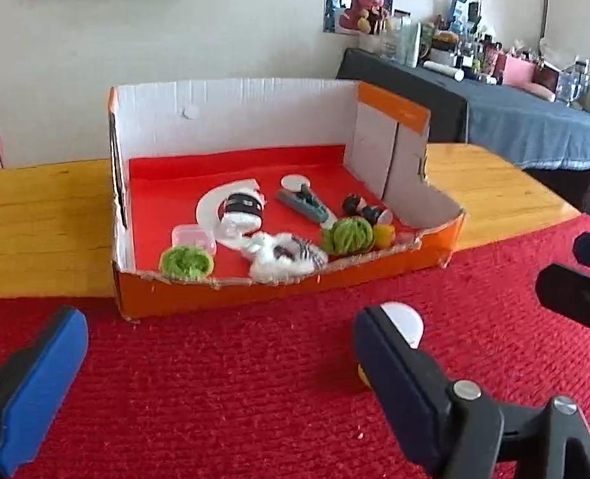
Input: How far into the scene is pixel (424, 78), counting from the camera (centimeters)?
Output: 97.9cm.
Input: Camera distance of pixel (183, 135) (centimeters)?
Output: 38.4cm.
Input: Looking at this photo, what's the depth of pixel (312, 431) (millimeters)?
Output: 195mm.
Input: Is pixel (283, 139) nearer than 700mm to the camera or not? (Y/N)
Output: Y.
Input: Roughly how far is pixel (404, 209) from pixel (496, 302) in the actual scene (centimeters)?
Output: 13.7cm.
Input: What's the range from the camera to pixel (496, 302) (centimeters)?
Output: 29.9cm.
